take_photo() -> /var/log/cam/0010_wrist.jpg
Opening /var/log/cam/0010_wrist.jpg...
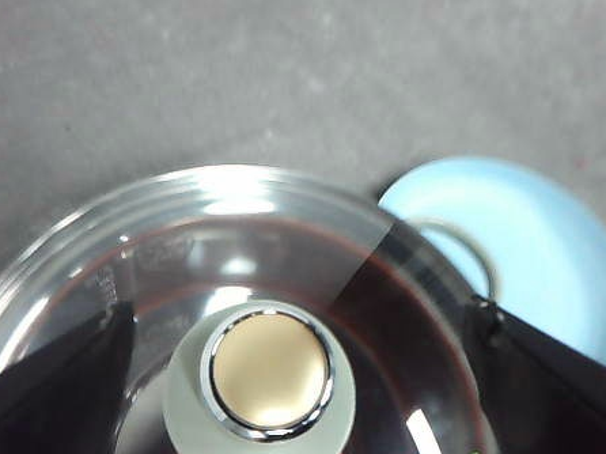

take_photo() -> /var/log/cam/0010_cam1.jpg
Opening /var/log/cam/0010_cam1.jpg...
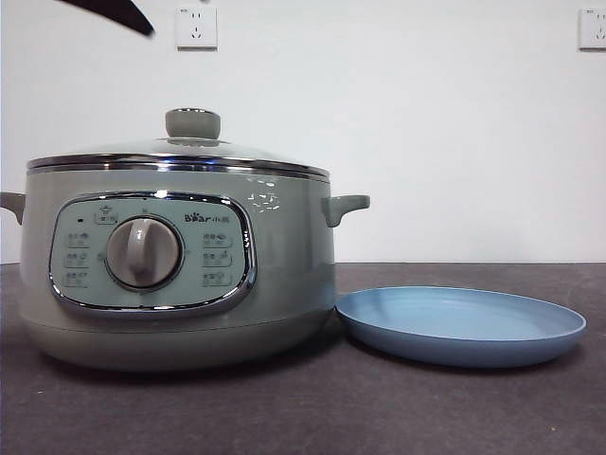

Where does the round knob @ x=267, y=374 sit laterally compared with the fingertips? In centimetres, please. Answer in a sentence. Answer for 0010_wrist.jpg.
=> The left-right offset of the round knob @ x=267, y=374 with respect to the end effector is 1.1 centimetres left.
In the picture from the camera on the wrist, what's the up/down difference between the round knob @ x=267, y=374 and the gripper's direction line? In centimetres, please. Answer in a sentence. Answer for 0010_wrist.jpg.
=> To bring the jaws onto the round knob @ x=267, y=374 vertically in the wrist view, the gripper should travel 5.7 centimetres down.
